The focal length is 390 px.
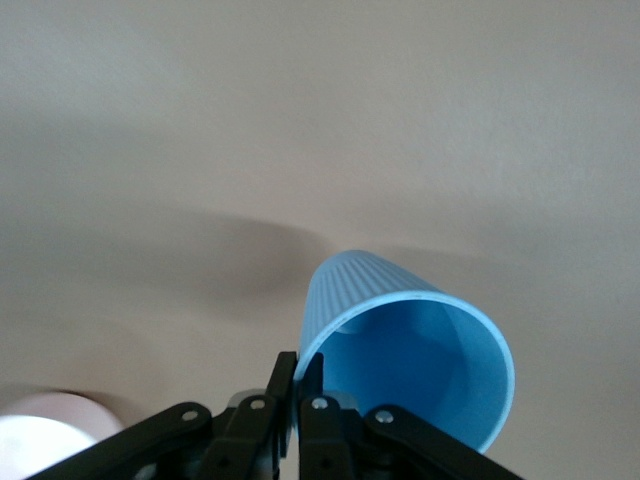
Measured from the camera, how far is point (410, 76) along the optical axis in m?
0.274

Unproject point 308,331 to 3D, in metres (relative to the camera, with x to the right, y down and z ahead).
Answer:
(-0.006, 0.033, 0.148)

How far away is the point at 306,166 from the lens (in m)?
0.285

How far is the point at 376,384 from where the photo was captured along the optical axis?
19.6 cm

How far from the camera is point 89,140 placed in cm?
27.0

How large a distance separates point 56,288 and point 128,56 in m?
0.181

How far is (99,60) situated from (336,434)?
0.922 feet

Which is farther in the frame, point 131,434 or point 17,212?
point 17,212

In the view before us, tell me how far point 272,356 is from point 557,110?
292 millimetres

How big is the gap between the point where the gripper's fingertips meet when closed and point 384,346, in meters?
0.078

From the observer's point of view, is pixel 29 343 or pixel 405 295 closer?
pixel 405 295

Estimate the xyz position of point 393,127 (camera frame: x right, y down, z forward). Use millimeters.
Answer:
(51, -85, 282)

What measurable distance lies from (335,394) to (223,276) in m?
0.186

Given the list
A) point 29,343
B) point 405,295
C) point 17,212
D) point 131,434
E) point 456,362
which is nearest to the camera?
point 131,434

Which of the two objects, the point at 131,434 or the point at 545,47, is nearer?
the point at 131,434

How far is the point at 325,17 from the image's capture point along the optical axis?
261 millimetres

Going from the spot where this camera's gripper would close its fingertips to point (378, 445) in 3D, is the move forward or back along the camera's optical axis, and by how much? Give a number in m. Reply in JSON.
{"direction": "back", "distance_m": 0.058}

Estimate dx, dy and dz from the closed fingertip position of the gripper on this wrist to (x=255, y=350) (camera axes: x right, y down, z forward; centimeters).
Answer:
(-4.6, 2.5, 15.6)

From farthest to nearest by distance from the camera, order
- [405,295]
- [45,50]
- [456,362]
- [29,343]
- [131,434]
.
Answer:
[29,343] → [45,50] → [456,362] → [405,295] → [131,434]

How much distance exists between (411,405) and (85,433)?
261 millimetres

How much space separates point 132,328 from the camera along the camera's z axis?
0.308 m

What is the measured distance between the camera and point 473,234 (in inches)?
12.05

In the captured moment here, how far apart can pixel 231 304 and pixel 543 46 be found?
300 mm

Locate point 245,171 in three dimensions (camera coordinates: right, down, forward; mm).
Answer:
(-57, -53, 283)

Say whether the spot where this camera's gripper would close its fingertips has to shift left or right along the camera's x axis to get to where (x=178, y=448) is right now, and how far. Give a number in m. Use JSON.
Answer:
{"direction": "left", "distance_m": 0.028}

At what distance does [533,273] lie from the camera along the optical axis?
31.7 centimetres

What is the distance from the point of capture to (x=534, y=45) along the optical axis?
0.273m
